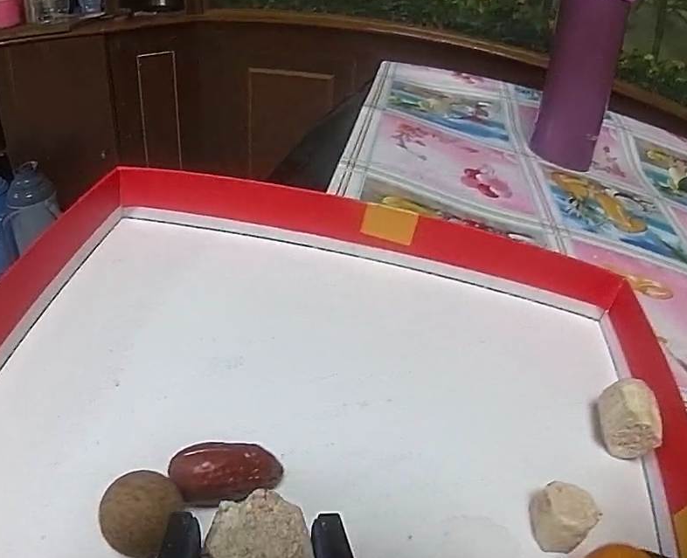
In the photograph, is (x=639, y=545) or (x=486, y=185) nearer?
(x=639, y=545)

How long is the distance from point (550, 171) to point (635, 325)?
255 mm

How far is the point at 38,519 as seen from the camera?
0.122m

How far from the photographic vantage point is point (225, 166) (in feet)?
4.955

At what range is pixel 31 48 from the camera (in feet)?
3.900

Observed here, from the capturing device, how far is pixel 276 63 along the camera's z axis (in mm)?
1315

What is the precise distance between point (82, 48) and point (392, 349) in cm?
133.9

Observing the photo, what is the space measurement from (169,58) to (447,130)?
107.9 cm

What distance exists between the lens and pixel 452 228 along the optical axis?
0.813 feet

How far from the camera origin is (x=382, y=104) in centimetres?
49.1

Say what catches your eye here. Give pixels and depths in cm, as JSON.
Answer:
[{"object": "brown round fruit", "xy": [139, 524], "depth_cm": 11.1}, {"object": "red date", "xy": [226, 471], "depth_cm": 13.3}, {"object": "red-rimmed tray", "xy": [480, 244], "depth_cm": 25.0}]

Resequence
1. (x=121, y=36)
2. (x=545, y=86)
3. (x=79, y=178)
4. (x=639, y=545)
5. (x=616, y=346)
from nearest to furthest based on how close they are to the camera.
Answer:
1. (x=639, y=545)
2. (x=616, y=346)
3. (x=545, y=86)
4. (x=121, y=36)
5. (x=79, y=178)

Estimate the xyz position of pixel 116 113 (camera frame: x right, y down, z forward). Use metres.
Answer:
(-0.574, -0.462, 1.299)

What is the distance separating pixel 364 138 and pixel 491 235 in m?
0.185

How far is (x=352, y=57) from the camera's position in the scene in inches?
50.25

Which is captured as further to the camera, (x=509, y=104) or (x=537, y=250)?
(x=509, y=104)

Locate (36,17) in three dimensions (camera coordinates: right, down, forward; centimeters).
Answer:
(-84.1, -82.8, 127.7)

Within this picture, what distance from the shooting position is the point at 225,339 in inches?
7.67
